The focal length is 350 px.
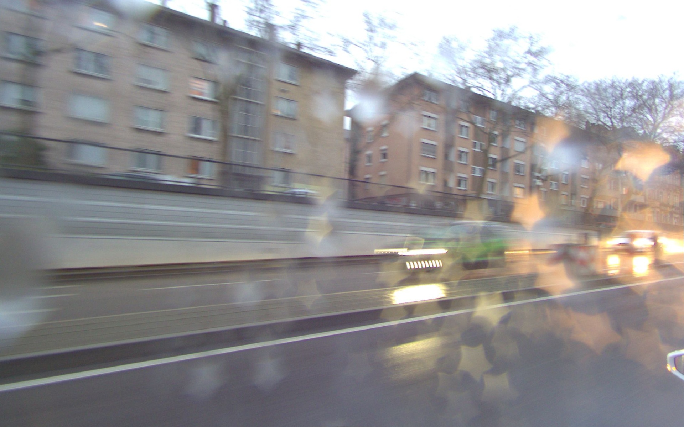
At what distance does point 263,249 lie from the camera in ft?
44.5

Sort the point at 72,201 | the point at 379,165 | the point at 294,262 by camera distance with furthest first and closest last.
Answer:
the point at 379,165, the point at 294,262, the point at 72,201

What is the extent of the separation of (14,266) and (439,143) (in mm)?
34347

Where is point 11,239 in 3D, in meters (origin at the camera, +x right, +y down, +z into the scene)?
(-9.43, 0.63, 9.92)

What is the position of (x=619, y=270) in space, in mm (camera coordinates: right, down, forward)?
(7570, 1432, 9670)

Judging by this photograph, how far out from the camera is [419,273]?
31.9 feet

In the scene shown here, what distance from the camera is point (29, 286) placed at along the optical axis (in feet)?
33.0

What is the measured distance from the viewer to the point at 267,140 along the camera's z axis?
91.3 ft

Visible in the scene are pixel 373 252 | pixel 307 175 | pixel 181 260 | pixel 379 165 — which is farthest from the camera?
pixel 379 165

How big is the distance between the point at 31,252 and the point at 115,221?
221 cm

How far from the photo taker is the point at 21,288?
9.99 metres

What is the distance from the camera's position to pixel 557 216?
9.18 meters

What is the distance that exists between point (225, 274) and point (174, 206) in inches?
114

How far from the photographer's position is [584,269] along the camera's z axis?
28.6ft

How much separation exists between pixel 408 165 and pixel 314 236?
893 inches

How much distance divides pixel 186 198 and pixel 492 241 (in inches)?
400

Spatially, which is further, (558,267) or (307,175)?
(307,175)

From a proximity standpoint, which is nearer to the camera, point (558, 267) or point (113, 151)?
point (558, 267)

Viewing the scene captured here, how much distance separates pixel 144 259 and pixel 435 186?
1188 inches

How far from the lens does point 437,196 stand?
121 ft

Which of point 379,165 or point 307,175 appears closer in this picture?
point 307,175

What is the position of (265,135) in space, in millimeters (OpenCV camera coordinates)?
(-6279, -6163, 27711)

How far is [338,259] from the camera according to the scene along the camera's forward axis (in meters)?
14.8
